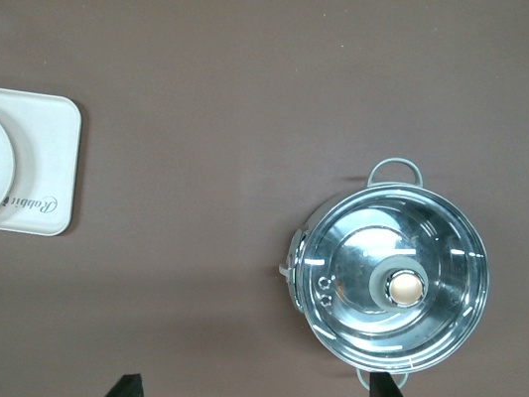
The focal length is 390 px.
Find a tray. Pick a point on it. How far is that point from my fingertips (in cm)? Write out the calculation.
Where the fingertips would meet: at (257, 379), depth ≈ 16.4 cm
Tray: at (40, 123), depth ≈ 60.2 cm
Ahead = object depth - fingertip depth = 60.2 - 16.4 = 43.8 cm
Right of the fingertips ≈ -37.2 cm
Down from the fingertips ≈ -24.4 cm
Straight-line distance = sqrt(ahead^2 + right^2 + down^2) = sqrt(43.8^2 + (-37.2)^2 + (-24.4)^2) = 62.4 cm
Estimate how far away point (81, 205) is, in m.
0.615
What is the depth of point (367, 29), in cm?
59.8
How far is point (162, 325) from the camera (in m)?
0.624
